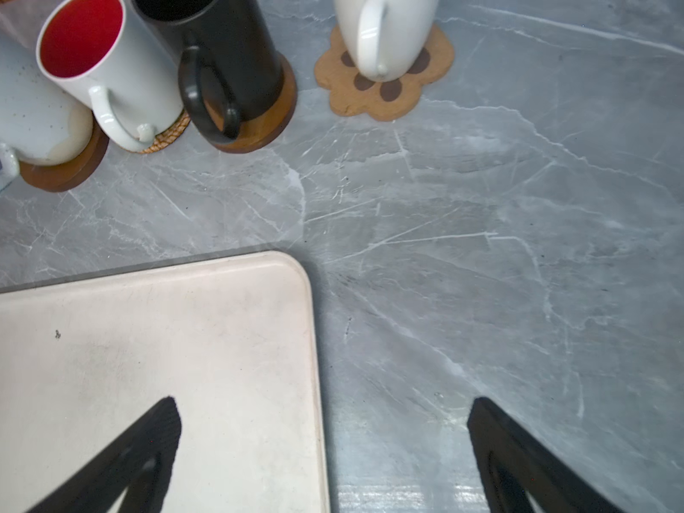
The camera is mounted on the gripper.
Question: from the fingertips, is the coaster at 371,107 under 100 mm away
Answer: No.

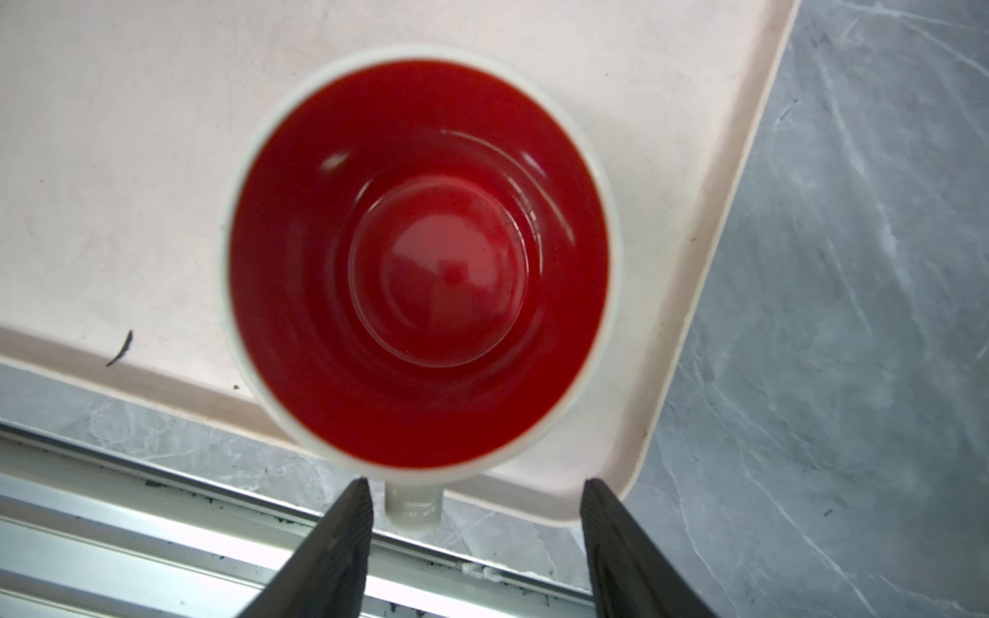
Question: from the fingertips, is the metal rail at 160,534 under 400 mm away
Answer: Yes.

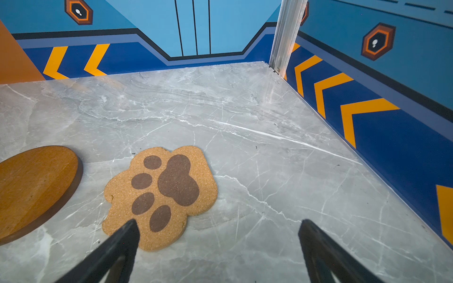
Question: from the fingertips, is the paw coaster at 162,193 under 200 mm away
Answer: Yes.

